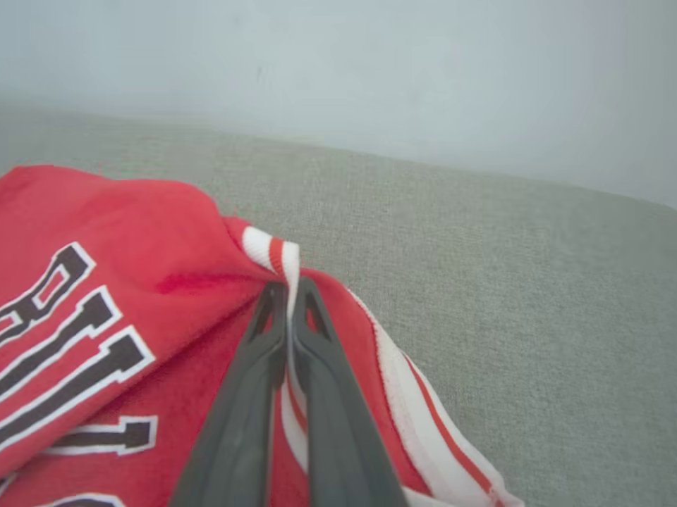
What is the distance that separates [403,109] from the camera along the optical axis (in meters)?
0.428

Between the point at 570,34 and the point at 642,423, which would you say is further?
the point at 570,34

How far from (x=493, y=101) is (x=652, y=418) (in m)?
0.346

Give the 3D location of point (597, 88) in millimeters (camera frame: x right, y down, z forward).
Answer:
(271, -173, 391)

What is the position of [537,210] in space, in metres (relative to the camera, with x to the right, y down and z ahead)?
(0.156, -0.034, 0.289)

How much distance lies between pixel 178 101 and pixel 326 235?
34.3 cm

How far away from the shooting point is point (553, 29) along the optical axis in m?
0.359

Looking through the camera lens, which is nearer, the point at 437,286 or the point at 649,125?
the point at 437,286

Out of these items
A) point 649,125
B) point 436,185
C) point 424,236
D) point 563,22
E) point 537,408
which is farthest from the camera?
point 649,125

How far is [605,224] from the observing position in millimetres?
290

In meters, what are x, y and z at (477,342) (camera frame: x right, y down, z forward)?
(0.075, 0.049, 0.191)

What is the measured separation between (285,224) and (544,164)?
0.374m

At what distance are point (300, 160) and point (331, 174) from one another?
0.112ft

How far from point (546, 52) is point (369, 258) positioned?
31.7 cm

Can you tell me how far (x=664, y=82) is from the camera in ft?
1.242

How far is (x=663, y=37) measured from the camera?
1.157 ft

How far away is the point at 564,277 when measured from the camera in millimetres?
236

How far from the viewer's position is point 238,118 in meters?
0.451

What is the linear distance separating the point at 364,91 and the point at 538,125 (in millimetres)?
203

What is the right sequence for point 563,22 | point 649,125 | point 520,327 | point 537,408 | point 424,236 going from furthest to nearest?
point 649,125 → point 563,22 → point 424,236 → point 520,327 → point 537,408

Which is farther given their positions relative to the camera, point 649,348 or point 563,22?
point 563,22

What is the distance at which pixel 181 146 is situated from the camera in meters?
0.307

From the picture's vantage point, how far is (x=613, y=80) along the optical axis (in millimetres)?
384
